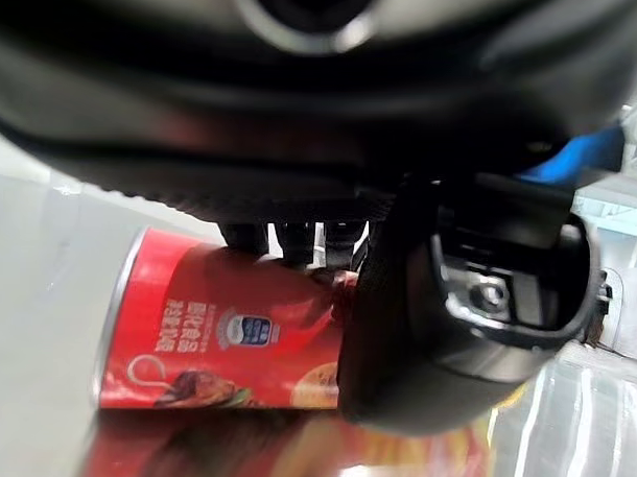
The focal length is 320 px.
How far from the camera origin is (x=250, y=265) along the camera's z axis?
0.128 metres

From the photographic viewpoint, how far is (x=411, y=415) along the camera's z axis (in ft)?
0.215

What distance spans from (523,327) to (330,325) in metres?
0.088

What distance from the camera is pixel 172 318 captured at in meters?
0.115

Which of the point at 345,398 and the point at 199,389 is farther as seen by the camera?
the point at 199,389

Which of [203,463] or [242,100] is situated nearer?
[242,100]

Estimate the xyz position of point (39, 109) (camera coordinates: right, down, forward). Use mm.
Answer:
(-40, -18, 48)

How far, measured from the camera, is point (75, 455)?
0.345ft

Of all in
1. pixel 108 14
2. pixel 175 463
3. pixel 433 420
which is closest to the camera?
pixel 108 14

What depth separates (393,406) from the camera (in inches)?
2.62

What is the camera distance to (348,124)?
0.048 meters

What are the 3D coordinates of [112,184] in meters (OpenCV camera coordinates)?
(-0.038, -0.010, 0.062)

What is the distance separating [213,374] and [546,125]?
0.397ft

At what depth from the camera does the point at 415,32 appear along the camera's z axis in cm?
3.9

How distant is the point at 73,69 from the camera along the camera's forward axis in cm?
4.3

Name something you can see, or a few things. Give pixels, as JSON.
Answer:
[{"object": "can", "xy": [212, 340]}]

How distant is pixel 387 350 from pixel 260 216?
0.047m
